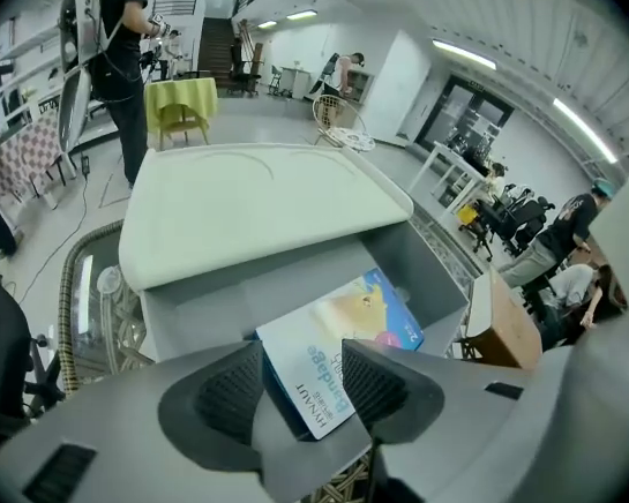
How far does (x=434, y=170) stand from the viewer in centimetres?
373.5

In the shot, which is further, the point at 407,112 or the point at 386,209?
the point at 407,112

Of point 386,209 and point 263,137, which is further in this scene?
point 263,137

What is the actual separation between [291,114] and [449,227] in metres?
3.51

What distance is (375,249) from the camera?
221 mm

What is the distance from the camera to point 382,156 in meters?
2.92

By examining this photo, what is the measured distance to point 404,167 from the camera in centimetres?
289.5

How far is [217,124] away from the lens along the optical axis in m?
2.01

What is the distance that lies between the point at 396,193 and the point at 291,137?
8.489 ft

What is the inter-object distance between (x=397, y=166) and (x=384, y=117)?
4.451ft

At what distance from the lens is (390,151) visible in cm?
336.7

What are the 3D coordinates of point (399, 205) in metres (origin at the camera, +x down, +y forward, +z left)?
(-0.052, 0.184, -0.097)

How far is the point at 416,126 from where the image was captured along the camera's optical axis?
12.652 ft

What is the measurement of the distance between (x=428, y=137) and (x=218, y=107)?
5.19 meters

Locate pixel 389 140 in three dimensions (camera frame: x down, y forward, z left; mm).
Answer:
(-2739, 3700, -1849)

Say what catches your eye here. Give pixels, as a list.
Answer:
- blue-and-white bandage package (343, 336)
- open white container (208, 303)

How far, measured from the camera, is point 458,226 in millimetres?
2127

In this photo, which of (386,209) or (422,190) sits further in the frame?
(422,190)
